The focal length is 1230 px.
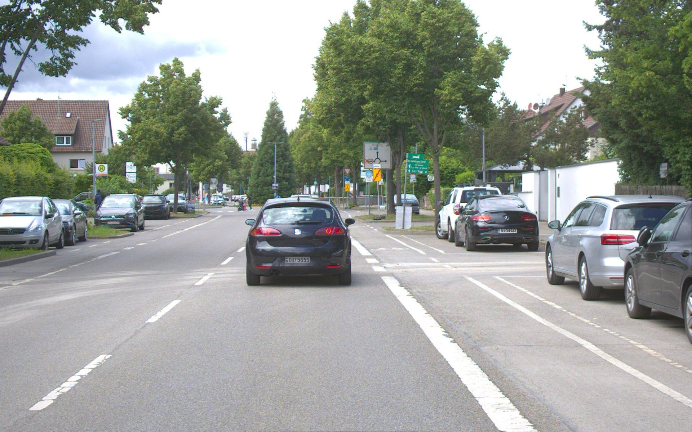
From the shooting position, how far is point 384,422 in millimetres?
8325

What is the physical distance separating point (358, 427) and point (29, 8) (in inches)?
948

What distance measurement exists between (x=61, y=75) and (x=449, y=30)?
54.6 ft

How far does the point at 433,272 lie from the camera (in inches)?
918

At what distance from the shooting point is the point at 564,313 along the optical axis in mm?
15744

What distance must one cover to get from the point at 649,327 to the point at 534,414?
5.95m

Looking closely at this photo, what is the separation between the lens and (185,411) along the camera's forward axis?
28.6ft

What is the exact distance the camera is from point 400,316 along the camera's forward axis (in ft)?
50.6

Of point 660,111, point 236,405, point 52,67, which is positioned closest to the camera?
point 236,405

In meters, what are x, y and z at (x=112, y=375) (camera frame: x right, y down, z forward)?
(-1.95, 1.37, 10.40)

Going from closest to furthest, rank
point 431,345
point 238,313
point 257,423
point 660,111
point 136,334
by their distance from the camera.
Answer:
point 257,423 → point 431,345 → point 136,334 → point 238,313 → point 660,111

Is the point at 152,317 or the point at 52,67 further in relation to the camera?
the point at 52,67

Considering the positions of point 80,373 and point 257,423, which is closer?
point 257,423

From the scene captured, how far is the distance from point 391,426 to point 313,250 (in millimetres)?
11006

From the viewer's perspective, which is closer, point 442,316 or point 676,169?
point 442,316

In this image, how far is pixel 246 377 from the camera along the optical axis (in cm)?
1030

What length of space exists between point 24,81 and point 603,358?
2050 centimetres

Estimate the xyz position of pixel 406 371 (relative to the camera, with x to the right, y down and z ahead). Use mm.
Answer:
(542, 1374, 10690)

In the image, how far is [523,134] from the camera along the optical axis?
202 ft

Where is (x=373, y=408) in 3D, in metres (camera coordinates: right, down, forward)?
(0.21, 1.40, 8.86)

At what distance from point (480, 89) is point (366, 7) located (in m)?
27.2

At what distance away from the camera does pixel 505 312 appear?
15891 millimetres

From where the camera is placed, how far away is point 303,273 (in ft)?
63.1
